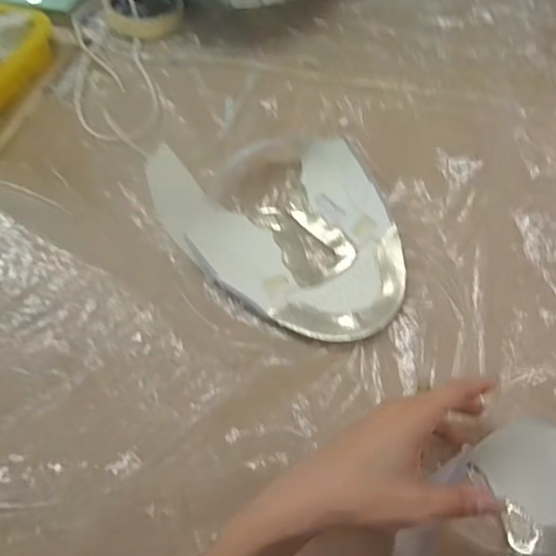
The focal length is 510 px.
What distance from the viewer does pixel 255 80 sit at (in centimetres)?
57.5

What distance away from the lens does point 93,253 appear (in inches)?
20.87

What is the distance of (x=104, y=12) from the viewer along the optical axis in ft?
2.139

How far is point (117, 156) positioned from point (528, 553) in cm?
52.2

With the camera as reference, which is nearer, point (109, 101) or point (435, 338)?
point (435, 338)

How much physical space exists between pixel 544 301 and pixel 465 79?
0.271 meters

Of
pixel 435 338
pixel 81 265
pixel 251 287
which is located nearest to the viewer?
pixel 435 338

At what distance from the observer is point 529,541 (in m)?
0.337

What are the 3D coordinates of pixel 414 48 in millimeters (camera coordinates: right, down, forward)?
(158, -267, 560)

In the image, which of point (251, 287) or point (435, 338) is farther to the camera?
point (251, 287)

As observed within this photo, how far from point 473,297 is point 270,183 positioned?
23.1cm

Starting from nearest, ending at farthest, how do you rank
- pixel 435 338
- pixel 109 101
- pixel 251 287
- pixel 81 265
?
1. pixel 435 338
2. pixel 251 287
3. pixel 81 265
4. pixel 109 101

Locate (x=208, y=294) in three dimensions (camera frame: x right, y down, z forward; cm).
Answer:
(-5.8, 1.3, 48.3)

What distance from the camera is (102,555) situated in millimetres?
411

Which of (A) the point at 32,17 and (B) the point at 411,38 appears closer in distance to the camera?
(B) the point at 411,38

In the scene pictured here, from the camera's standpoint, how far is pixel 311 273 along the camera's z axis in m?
0.467

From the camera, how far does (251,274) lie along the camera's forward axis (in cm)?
47.2

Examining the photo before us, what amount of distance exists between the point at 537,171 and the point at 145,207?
390mm

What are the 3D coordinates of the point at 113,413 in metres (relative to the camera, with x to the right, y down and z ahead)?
(-0.126, 0.107, 0.452)

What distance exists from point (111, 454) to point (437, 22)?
0.560 metres

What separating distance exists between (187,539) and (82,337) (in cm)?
19.7

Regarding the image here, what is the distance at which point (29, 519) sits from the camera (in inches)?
17.01

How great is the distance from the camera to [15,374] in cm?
49.3
